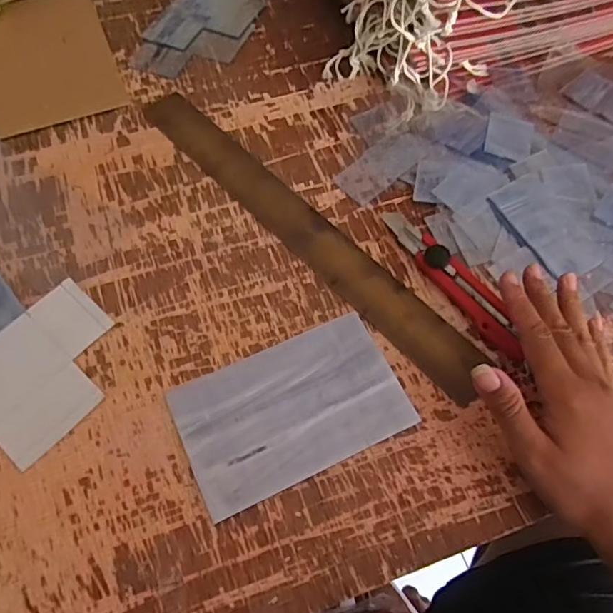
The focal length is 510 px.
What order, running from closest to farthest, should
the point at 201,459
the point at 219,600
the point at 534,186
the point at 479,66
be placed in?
1. the point at 219,600
2. the point at 201,459
3. the point at 534,186
4. the point at 479,66

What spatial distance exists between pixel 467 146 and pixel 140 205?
0.328 meters

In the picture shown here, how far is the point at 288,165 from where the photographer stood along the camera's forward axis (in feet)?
1.701

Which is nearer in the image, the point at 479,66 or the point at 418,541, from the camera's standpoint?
the point at 418,541

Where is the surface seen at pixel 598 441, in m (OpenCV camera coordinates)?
(0.190, 0.088, 0.335)

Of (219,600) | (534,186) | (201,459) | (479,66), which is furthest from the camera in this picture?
(479,66)

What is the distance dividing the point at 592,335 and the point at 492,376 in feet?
0.375

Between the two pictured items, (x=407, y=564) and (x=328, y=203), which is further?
(x=328, y=203)

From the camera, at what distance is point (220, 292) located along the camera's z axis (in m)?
0.445

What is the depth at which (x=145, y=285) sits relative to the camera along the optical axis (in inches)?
17.66

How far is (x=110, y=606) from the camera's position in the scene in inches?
13.12

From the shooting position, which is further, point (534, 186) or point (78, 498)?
point (534, 186)

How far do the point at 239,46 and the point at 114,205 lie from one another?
262mm

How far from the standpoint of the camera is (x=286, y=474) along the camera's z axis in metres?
0.375

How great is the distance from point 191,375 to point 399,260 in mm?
211

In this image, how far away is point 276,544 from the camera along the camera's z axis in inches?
13.97

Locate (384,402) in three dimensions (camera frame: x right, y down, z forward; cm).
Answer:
(6.1, 7.5, 39.9)

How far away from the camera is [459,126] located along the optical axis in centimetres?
53.7

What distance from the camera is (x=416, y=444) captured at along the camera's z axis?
390mm

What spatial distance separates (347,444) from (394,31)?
406mm

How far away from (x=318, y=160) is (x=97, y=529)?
1.269ft

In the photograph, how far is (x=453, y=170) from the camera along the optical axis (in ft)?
1.637

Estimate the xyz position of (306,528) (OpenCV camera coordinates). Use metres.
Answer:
(0.000, 0.159, 0.360)
